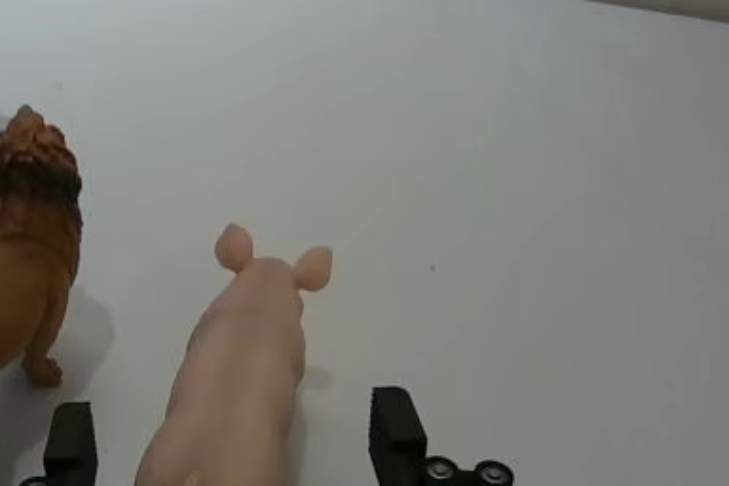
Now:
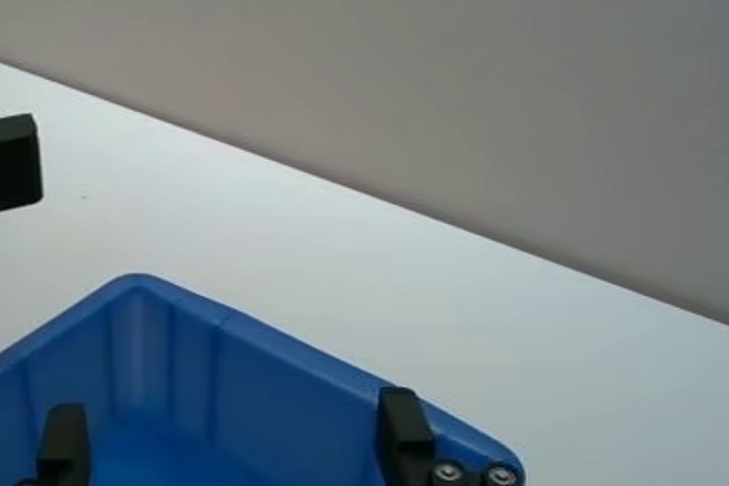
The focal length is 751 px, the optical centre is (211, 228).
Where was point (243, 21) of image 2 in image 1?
out of view
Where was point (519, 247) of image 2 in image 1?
out of view
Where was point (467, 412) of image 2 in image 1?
[24, 29]
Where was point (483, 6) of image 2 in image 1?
out of view
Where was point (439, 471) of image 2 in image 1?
on the gripper
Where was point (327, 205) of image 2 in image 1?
out of view
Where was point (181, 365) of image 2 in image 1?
out of view
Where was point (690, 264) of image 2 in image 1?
out of view
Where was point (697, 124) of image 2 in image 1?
out of view
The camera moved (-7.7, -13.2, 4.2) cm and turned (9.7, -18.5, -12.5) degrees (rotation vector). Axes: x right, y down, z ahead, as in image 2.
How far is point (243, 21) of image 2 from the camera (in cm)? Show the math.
Same point in image 1: out of view, so can't triangulate
Depth by eye ~ 54.9 cm
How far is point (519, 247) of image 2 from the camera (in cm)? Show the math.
Same point in image 1: out of view, so can't triangulate
Depth by eye ~ 49.6 cm
